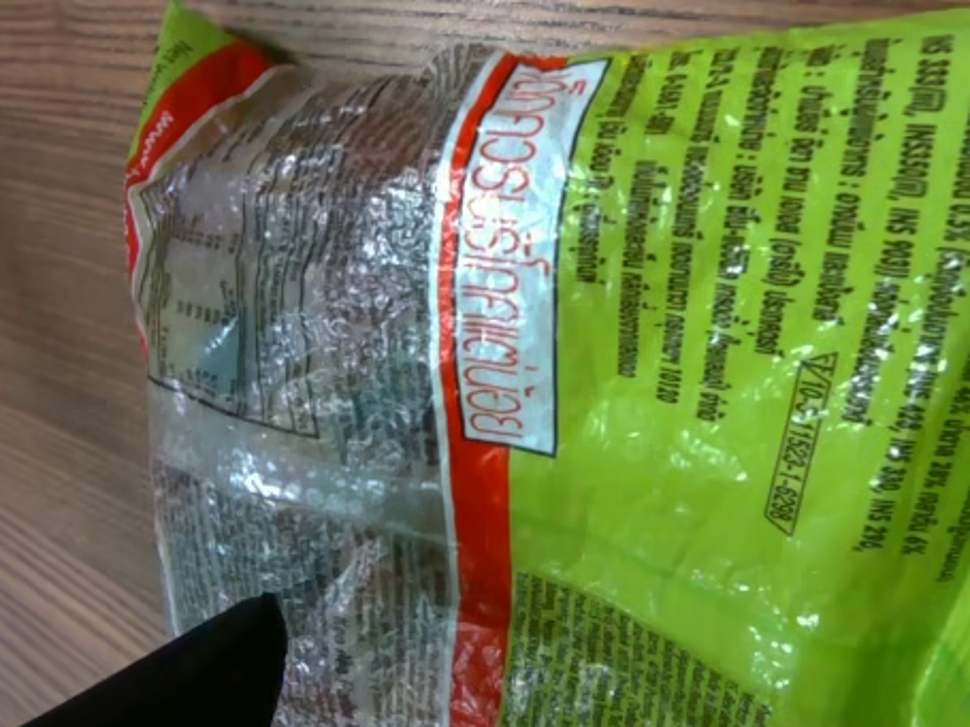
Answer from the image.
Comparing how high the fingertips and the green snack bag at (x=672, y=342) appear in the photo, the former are lower.
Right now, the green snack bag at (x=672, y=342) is 45 mm from the gripper tips.
